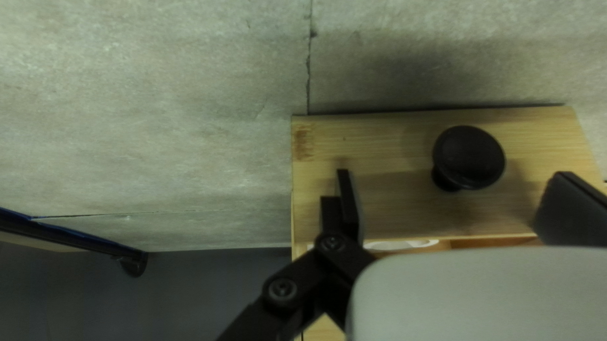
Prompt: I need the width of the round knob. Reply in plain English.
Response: Approximately 3.2 cm.

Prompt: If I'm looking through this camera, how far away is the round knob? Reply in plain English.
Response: Around 15.4 cm.

